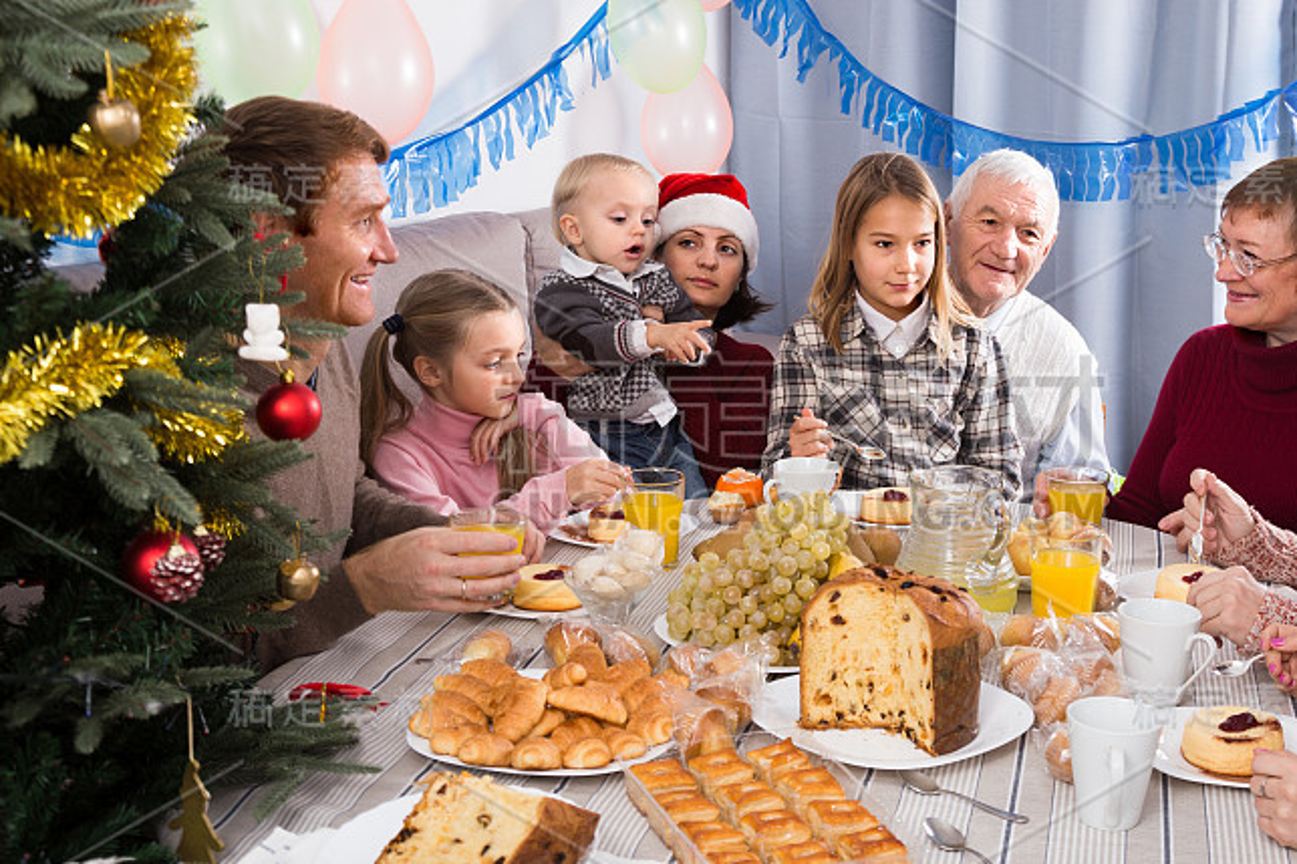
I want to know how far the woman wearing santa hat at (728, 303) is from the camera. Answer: ~4.165m
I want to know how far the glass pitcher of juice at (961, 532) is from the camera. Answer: ~2.129m
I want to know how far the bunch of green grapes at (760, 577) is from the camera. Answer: ~1.970m
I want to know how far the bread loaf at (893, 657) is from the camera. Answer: ~1.811m
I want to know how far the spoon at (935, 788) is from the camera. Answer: ~1.678m
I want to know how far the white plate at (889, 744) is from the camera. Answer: ~1.774m
